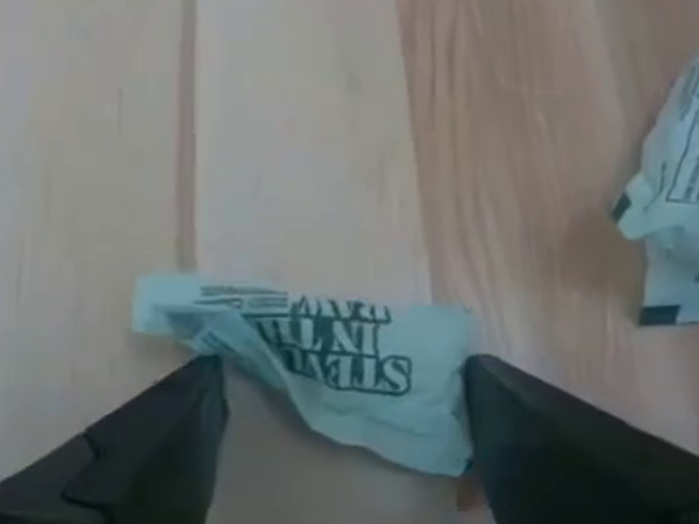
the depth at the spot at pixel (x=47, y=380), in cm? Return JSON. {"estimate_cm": 10.4}
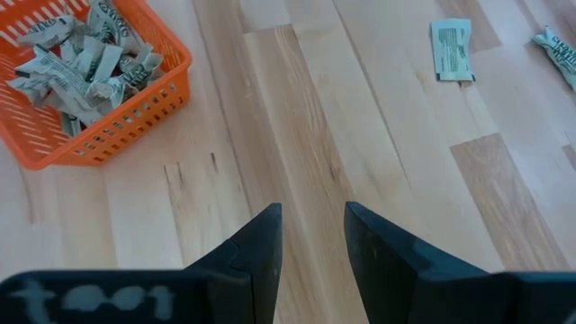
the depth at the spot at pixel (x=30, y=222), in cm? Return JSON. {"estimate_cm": 20.6}
